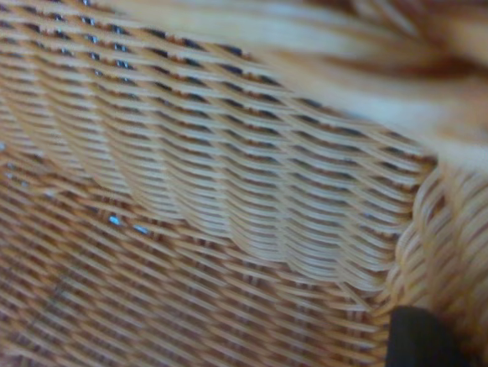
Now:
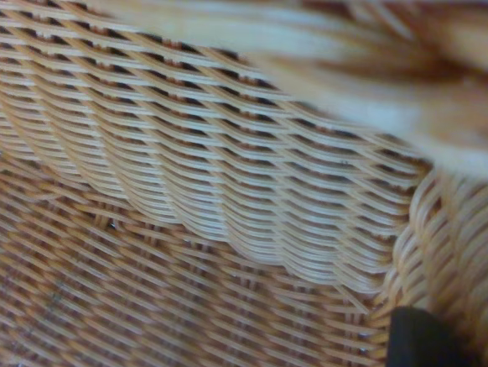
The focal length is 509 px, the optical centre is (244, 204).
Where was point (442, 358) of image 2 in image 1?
on the gripper
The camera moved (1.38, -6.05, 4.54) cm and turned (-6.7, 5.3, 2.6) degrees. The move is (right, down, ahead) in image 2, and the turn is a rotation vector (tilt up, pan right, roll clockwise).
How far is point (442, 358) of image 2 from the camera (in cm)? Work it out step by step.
Same point in image 1: it moves with the camera, so can't triangulate
Depth by eye: about 9.7 cm
